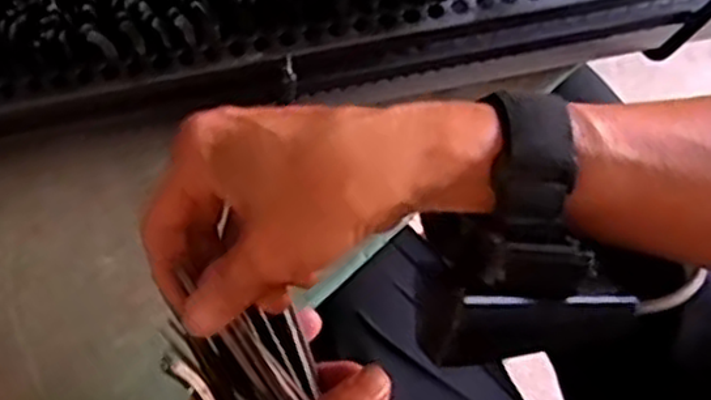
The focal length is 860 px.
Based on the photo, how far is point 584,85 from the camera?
23.35 inches

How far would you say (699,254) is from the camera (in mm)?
325

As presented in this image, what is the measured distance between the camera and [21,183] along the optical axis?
1.450 feet

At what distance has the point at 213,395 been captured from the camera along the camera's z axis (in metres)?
0.346

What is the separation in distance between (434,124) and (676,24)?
230mm

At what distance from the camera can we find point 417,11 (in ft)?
1.324

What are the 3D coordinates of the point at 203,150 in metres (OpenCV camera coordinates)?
(-0.055, -0.018, 0.306)

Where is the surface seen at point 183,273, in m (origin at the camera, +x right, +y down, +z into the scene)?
(-0.068, 0.029, 0.337)

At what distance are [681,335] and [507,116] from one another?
0.249 meters

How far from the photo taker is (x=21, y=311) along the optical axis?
16.66 inches

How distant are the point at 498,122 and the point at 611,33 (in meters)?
0.201

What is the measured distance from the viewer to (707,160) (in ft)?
0.995

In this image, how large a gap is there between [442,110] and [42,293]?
0.240 metres

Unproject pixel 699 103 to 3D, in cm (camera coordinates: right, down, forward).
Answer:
(11.5, -3.4, 31.1)

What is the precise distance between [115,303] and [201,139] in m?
0.160

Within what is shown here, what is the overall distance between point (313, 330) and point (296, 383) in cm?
3.1

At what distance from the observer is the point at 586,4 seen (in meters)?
0.421

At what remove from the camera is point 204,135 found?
0.307m
